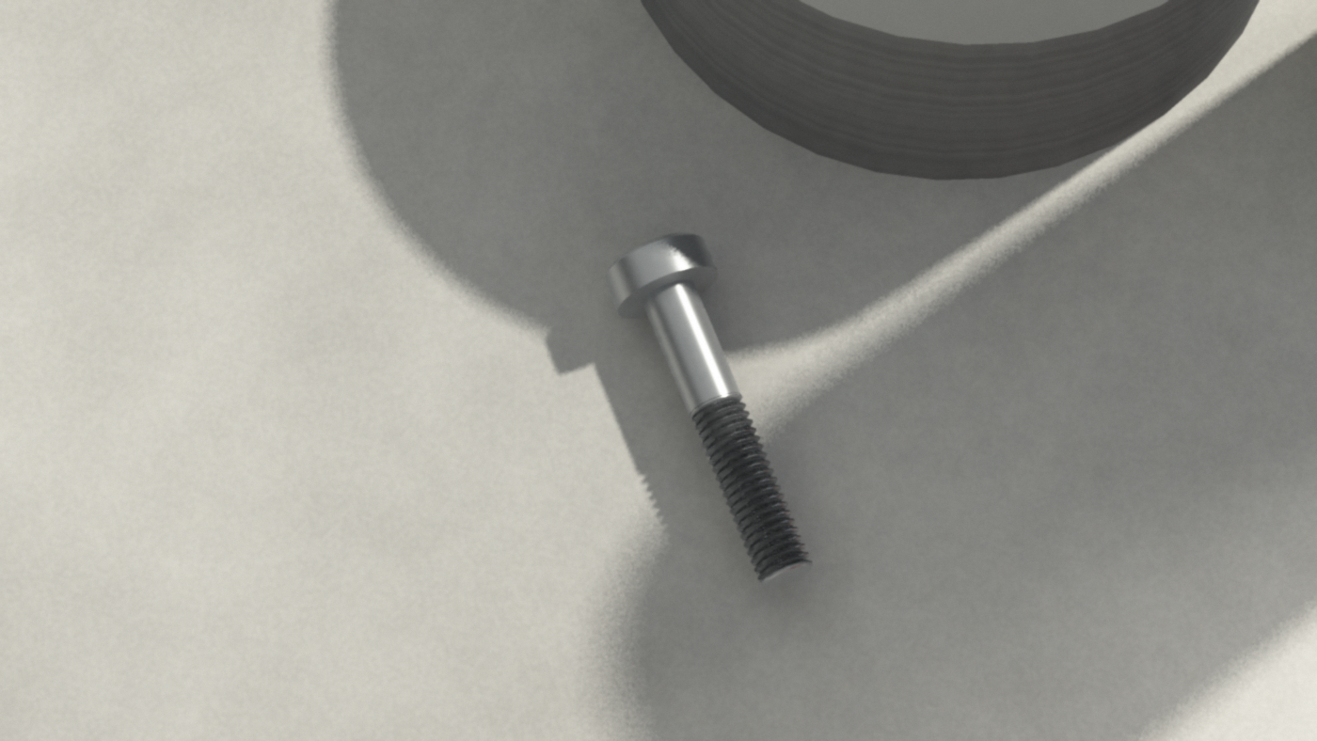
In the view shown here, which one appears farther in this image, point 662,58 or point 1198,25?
point 662,58

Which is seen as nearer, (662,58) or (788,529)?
(788,529)

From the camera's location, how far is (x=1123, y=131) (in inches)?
19.67

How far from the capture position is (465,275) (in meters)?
0.50

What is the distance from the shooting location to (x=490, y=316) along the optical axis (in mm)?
495

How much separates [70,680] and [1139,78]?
169 mm

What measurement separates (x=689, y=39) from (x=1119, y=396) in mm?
80

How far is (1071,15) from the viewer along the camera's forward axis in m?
0.46

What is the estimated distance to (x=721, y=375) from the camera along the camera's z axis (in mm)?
480

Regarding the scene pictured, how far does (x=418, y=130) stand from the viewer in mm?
504

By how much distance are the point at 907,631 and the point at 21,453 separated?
0.414 ft

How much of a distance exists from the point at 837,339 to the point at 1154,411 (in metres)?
0.05

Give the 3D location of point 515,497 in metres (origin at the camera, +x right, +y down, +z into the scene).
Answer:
(-0.020, 0.018, 0.486)

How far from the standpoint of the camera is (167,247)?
0.50m

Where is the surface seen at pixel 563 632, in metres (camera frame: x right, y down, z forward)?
(-0.013, 0.036, 0.480)

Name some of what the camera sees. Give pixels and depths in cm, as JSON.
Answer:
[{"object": "bolt", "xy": [710, 393], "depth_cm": 47.9}]

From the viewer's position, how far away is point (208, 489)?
0.49 metres
